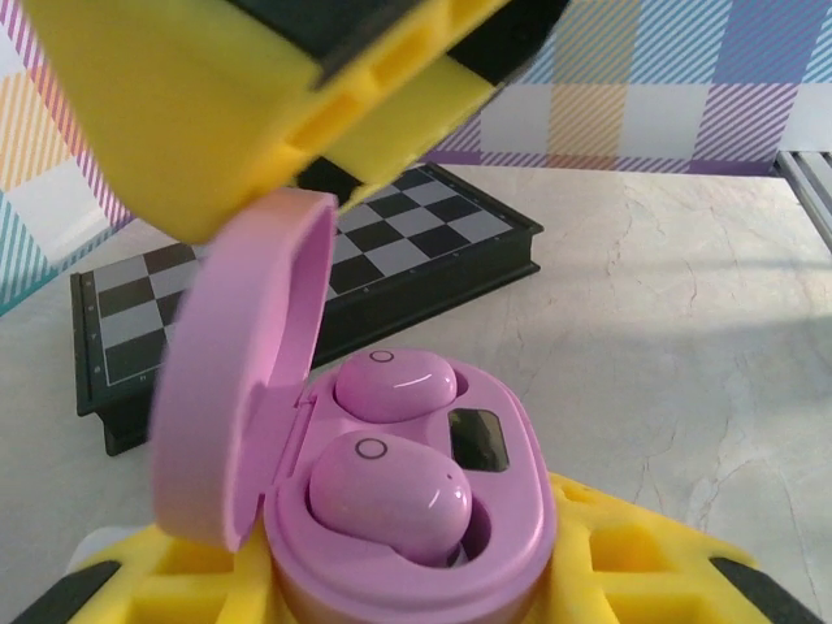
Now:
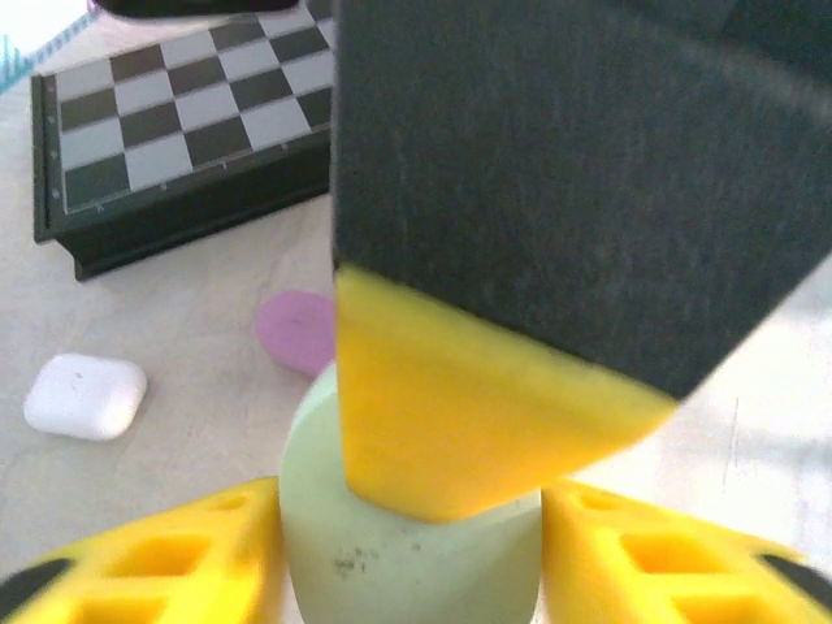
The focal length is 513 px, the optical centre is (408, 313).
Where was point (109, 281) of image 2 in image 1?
[139, 453]
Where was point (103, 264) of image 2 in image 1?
[135, 435]
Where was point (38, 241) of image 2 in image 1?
[80, 414]
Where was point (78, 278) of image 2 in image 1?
[109, 452]
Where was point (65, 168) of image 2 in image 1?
[105, 346]
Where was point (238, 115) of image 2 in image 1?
hidden
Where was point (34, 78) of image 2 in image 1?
[73, 276]
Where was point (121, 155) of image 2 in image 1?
[160, 330]
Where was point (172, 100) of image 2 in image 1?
hidden
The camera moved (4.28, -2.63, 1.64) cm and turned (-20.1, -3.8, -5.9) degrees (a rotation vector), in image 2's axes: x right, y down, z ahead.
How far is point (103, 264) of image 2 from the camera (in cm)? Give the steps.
In image 1: (135, 435)
Lens distortion: small
With the camera's turn undone = (135, 435) rotated by (20.1, 3.8, 5.9) degrees = (179, 226)
Shift in x = 179 - 103 = 76 px
Pixels from centre = 179 - 408 = -229 px
Depth = (focal length · move right - pixels from centre · move ahead) / shift = (513 · 4.28 - (-229) · 1.64) / 76 = (2195.64 - (-375.56)) / 76 = 2571.2 / 76 = 33.8 cm
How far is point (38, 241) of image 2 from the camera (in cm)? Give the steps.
In image 1: (80, 414)
Lens distortion: small
With the camera's turn undone = (80, 414) rotated by (20.1, 3.8, 5.9) degrees = (126, 200)
Shift in x = 126 - 38 = 88 px
Pixels from centre = 126 - 408 = -282 px
Depth = (focal length · move right - pixels from centre · move ahead) / shift = (513 · 4.28 - (-282) · 1.64) / 88 = (2195.64 - (-462.48)) / 88 = 2658.12 / 88 = 30.2 cm
